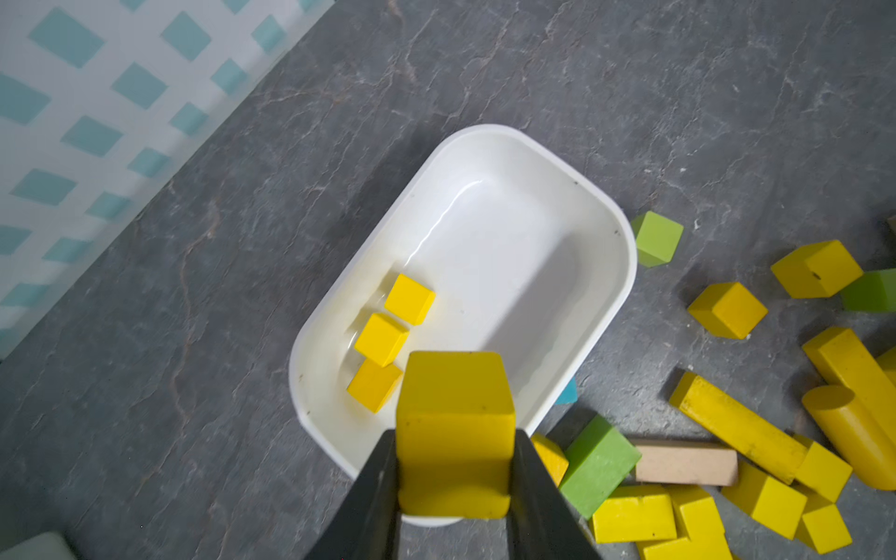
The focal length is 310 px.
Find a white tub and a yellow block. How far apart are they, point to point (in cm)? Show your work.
White tub: at (610, 300), depth ≈ 20.7 cm
Yellow block: at (455, 416), depth ≈ 7.7 cm
Offset in the image plane ≈ 10.5 cm
Depth offset = 20.7 - 7.7 = 13.0 cm
Total distance = √(offset in the image plane² + depth offset²) = √(10.5² + 13.0²) = 16.7 cm
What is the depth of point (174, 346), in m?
0.29
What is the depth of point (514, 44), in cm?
30.0
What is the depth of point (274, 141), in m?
0.31
